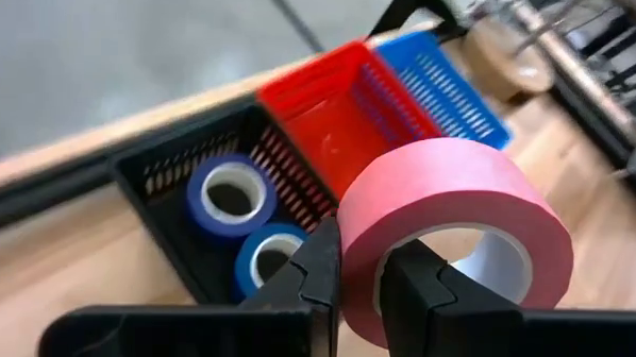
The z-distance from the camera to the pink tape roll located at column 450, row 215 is 8 centimeters.
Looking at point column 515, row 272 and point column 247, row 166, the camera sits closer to point column 515, row 272.
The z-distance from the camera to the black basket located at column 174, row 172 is 24 centimeters.
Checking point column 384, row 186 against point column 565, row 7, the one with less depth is point column 384, row 186.
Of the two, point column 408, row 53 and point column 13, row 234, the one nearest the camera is point column 13, row 234.
